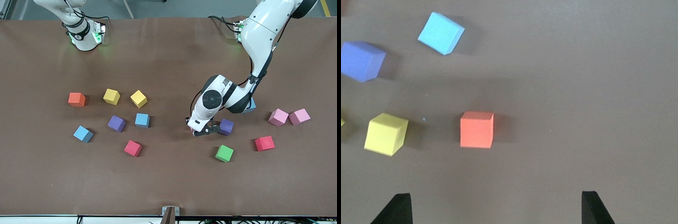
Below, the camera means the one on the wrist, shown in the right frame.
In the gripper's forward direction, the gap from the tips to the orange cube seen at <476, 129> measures 42 cm.
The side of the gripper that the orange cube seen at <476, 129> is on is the left.
